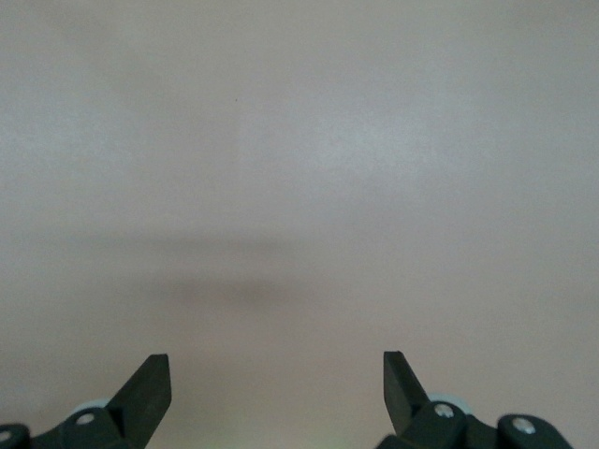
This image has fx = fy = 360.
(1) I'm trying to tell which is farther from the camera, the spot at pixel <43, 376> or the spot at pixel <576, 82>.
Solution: the spot at pixel <43, 376>
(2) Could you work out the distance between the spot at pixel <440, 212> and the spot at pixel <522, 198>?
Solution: about 14.0 cm
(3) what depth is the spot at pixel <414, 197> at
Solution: about 61.4 cm
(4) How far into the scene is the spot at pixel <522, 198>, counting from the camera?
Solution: about 60.9 cm
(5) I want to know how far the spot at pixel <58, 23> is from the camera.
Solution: about 59.3 cm
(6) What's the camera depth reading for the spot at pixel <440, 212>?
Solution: about 61.6 cm
